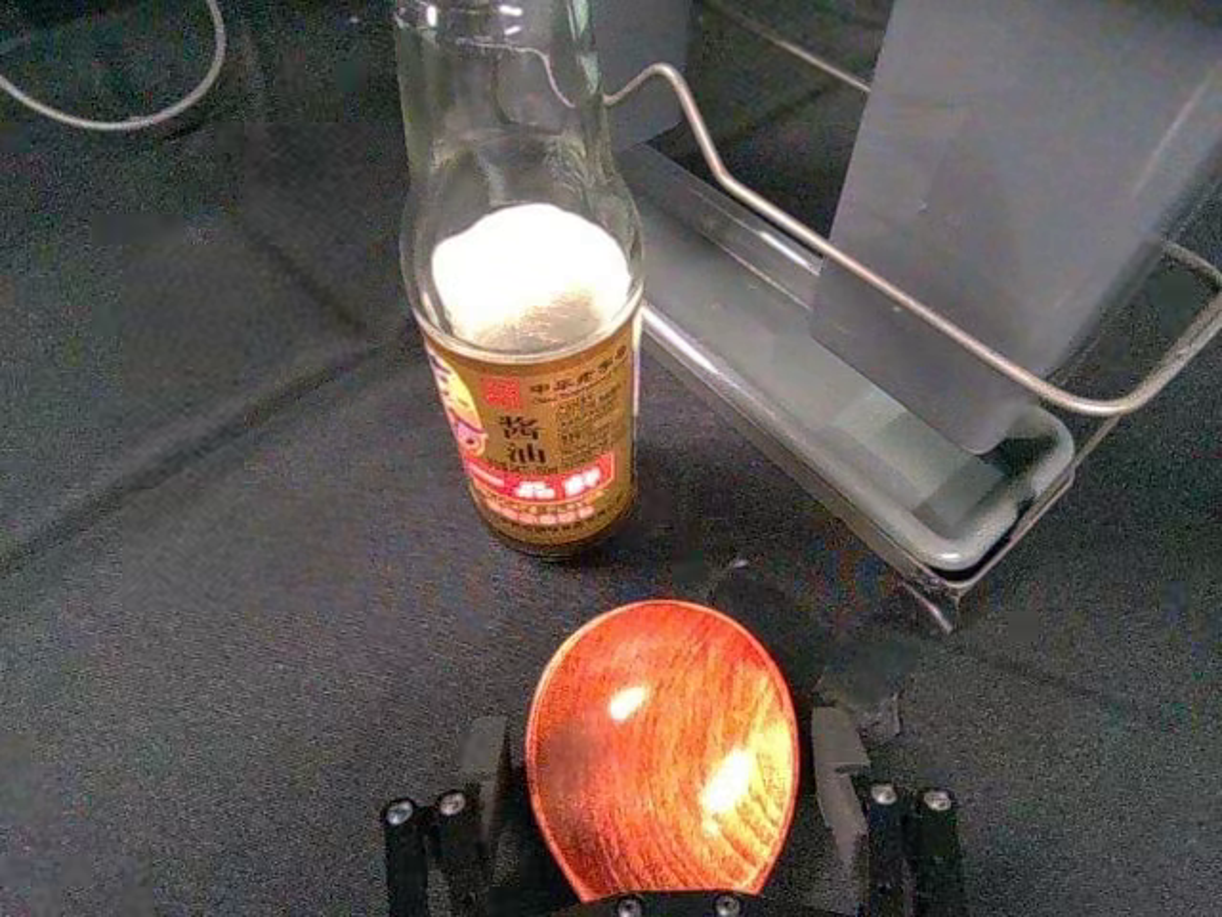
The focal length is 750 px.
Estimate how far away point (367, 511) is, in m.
0.229
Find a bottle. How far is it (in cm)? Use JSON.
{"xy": [520, 249], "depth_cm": 13.0}
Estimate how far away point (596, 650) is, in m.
0.183
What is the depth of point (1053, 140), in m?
0.133
